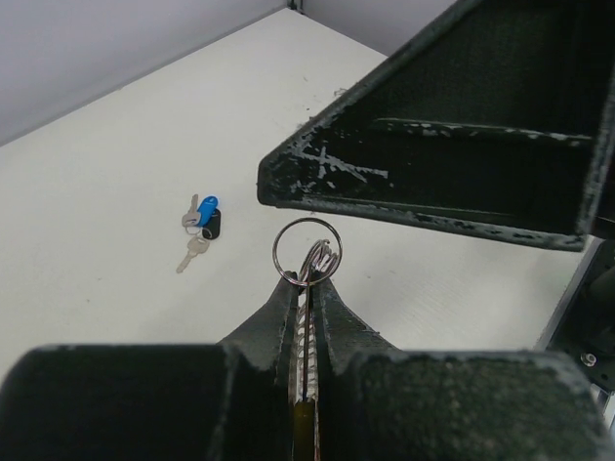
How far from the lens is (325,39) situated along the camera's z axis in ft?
2.428

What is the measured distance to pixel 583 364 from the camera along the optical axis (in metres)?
0.393

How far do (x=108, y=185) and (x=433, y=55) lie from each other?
51.8 centimetres

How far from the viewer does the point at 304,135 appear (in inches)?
3.94

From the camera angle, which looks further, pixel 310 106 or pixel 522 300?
pixel 310 106

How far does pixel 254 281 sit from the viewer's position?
44.0 centimetres

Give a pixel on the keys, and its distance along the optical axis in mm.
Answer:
[213,221], 482 mm

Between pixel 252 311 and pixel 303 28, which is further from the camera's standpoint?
pixel 303 28

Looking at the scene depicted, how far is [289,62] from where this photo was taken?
69.2 cm

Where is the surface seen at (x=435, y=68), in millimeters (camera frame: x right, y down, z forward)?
(31, -39, 91)

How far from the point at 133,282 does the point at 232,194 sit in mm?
165

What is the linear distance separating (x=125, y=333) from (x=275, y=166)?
1.211 feet

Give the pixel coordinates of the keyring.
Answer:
(317,259)

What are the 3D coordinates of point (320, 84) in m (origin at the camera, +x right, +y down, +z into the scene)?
(0.023, -0.251, 0.658)

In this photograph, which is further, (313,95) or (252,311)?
(313,95)

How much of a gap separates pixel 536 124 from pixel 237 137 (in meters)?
0.523

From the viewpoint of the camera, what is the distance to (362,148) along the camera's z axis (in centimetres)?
9.9

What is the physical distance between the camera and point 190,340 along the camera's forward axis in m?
0.398

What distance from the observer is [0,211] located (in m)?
0.483
